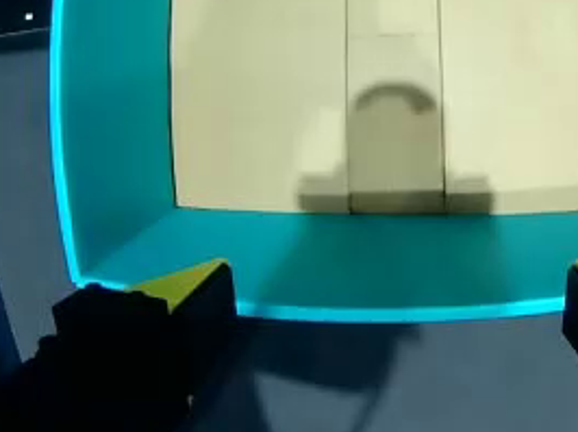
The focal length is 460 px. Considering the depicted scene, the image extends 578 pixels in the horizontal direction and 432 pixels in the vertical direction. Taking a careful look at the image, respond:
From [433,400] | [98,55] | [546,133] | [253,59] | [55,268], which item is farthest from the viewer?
[55,268]

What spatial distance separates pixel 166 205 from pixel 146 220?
0.109ft

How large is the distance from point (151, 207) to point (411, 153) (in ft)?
0.65

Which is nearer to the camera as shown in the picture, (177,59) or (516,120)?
(516,120)

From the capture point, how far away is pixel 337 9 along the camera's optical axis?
305 mm

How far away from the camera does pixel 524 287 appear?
0.674 feet

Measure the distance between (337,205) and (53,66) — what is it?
8.54 inches

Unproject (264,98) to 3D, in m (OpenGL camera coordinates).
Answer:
(-0.020, 0.085, -0.335)

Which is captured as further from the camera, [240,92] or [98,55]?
[240,92]

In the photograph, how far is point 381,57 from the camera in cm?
30.6

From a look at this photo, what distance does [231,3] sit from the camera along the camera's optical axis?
1.062ft

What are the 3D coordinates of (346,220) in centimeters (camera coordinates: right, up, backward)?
(4.1, -0.3, -32.8)

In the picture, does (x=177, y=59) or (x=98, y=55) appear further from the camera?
(x=177, y=59)

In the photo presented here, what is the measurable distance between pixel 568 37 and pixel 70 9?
335 mm

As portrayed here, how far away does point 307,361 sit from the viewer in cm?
38.9

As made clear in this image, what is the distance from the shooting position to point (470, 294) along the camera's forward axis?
0.691 feet

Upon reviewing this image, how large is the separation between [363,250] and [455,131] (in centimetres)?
11.2

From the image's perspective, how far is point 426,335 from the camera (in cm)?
35.6

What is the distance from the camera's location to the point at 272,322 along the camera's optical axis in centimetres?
38.5

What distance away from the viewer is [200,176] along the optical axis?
1.194ft

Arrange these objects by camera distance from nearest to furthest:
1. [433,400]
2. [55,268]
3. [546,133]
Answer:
[546,133] < [433,400] < [55,268]

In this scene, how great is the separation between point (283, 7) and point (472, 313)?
0.808 feet

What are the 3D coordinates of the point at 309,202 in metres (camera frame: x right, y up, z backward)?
(0.015, 0.010, -0.345)
